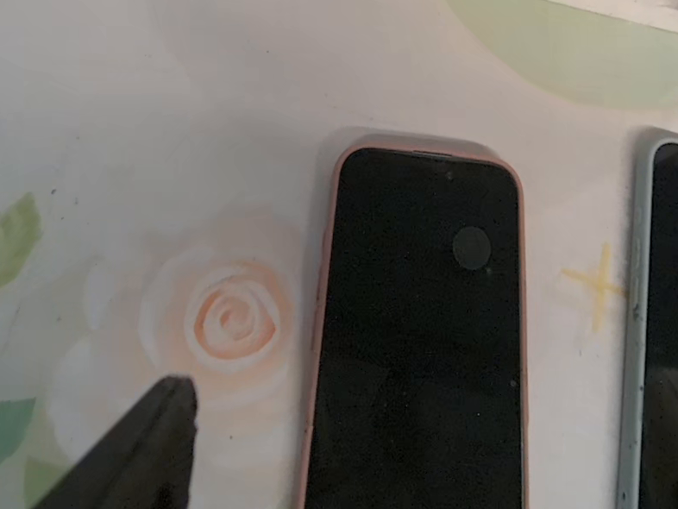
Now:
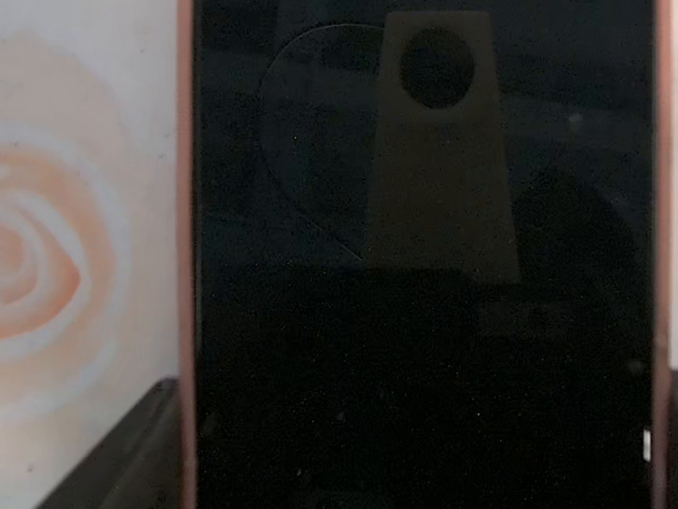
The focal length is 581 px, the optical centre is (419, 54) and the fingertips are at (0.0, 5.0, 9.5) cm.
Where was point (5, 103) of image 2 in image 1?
[252, 238]
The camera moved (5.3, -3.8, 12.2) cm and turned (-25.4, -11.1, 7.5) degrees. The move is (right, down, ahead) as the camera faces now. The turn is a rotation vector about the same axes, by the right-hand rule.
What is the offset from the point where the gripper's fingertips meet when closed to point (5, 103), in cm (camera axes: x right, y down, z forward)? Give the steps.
Same point in image 1: (252, 238)
Lens distortion: small
With the camera's turn undone = (252, 238) rotated by (25.4, 11.1, -7.5) degrees = (382, -16)
Shift in x = 382 − 5 = 377 px
Pixels from centre = 382 − 419 = -37 px
Depth = (focal length × move right − pixels from centre × move ahead) / shift = (581 × 5.3 − (-37) × 12.2) / 377 = (3079.3 − (-451.4)) / 377 = 3530.7 / 377 = 9.4 cm
Right of the camera = (x − centre x) × depth / focal length = (5 − 419) × 9.4 / 581 = -6.7 cm
Down from the camera = (y − centre y) × depth / focal length = (103 − 54) × 9.4 / 581 = 0.8 cm
Offset = (right, down, depth) − fingertips = (-6.7, 0.8, 9.4) − (0.0, 5.0, 9.5) = (-6.7, -4.2, -0.1) cm
Between the fingers? no
